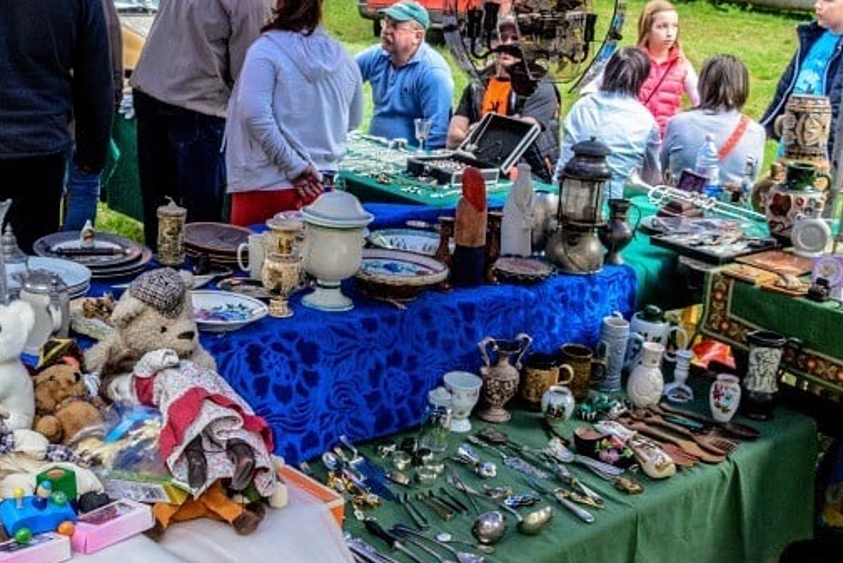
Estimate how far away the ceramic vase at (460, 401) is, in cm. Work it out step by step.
Endpoints: (461, 370), (467, 432)
Actual size ≈ 16.6 cm
Apparent size = √((467 - 461)² + (432 - 370)²) = 62 px
Focal length ≈ 1120 px
Depth = focal length × actual size / apparent size = 1120 × 16.6 / 62 = 299.9 cm
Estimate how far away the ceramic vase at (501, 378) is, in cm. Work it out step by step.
Endpoints: (503, 339), (502, 423)
Actual size ≈ 23.5 cm
Apparent size = √((503 - 502)² + (423 - 339)²) = 84 px
Depth = focal length × actual size / apparent size = 1120 × 23.5 / 84 = 313.3 cm
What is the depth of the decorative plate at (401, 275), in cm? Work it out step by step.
Endpoints: (359, 268), (446, 286)
Actual size ≈ 23.3 cm
Apparent size = √((446 - 359)² + (286 - 268)²) = 89 px
Depth = focal length × actual size / apparent size = 1120 × 23.3 / 89 = 293.2 cm
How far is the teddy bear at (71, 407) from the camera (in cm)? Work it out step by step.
Endpoints: (67, 361), (67, 443)
Actual size ≈ 15.3 cm
Apparent size = 443 - 361 = 82 px
Depth = focal length × actual size / apparent size = 1120 × 15.3 / 82 = 209.0 cm
